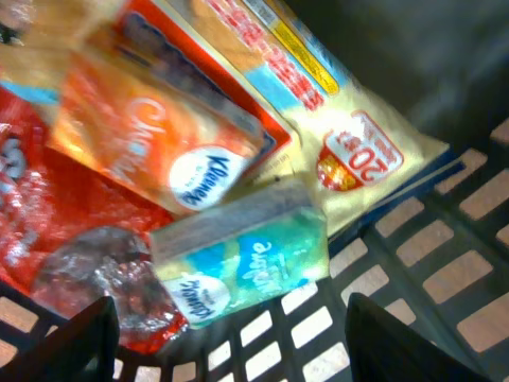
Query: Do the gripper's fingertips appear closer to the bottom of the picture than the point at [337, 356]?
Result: No.
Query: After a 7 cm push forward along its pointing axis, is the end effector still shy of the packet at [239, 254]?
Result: No.
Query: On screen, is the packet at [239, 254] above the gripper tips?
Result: Yes.
